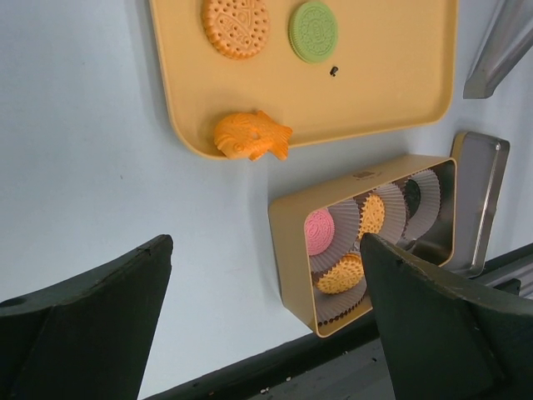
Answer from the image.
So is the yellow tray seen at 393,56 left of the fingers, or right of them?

Right.

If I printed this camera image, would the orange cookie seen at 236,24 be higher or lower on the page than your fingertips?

Higher.

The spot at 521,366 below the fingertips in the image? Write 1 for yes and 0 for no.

1.

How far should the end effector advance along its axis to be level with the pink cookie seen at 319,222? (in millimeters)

83 millimeters.

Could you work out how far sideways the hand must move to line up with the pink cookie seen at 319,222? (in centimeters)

Right by 4.5 centimeters.

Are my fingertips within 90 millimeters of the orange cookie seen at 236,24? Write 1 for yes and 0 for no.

0

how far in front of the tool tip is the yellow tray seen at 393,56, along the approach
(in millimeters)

225 millimeters.

